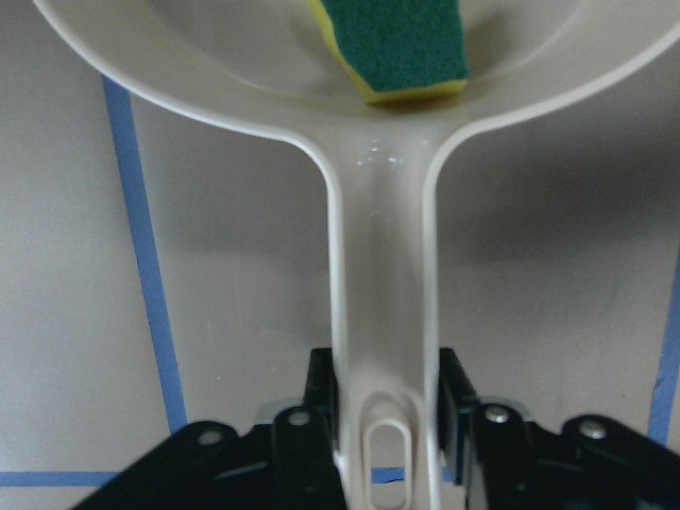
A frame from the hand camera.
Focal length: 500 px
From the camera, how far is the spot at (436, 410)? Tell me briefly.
I'd estimate 14.5 centimeters.
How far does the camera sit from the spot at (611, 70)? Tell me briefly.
It's roughly 13.6 centimeters from the lens.
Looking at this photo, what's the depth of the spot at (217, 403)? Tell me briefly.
It's roughly 24.2 centimeters from the lens.
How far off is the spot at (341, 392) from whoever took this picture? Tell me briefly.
Roughly 14.3 centimeters.
